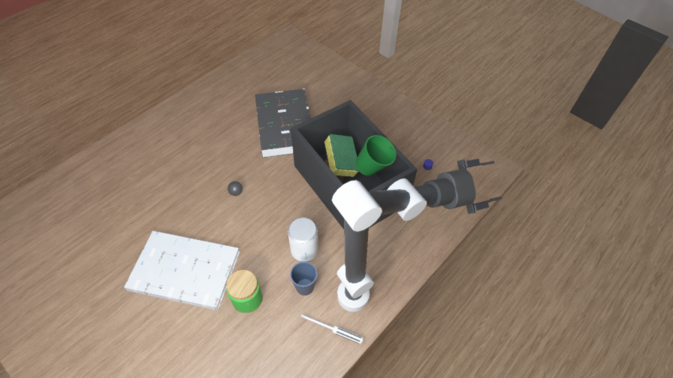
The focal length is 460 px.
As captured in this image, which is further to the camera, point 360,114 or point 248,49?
point 248,49

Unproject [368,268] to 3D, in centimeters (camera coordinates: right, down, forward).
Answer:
(8.4, 20.9, 120.9)

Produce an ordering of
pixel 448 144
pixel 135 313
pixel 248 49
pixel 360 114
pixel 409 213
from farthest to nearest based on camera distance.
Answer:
pixel 248 49 > pixel 448 144 > pixel 360 114 > pixel 135 313 > pixel 409 213

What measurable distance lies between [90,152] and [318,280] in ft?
2.695

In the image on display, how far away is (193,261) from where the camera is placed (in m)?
1.191

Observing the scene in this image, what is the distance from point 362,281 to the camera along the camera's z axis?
103.6 centimetres

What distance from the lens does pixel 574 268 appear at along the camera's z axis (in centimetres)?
222.0

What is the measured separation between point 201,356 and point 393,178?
62.5cm

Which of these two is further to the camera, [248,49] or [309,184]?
[248,49]

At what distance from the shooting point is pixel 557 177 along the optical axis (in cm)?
253.1

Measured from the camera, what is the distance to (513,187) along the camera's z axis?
248.7 centimetres

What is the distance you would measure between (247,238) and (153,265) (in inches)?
9.67

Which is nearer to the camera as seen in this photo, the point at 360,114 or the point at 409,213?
the point at 409,213

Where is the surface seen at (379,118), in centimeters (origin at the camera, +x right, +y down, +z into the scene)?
(14.2, -23.3, 151.9)

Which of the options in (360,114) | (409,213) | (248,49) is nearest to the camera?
(409,213)

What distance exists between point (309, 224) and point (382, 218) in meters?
0.235

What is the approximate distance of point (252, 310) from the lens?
1.127 metres

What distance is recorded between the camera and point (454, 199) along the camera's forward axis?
1.010 m

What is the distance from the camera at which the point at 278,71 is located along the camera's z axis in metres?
1.642

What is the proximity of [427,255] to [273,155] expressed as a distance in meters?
0.553

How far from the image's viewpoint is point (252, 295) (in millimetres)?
1078

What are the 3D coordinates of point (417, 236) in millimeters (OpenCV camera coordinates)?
(223, 131, 1267)

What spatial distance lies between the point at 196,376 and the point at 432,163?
85.5 cm
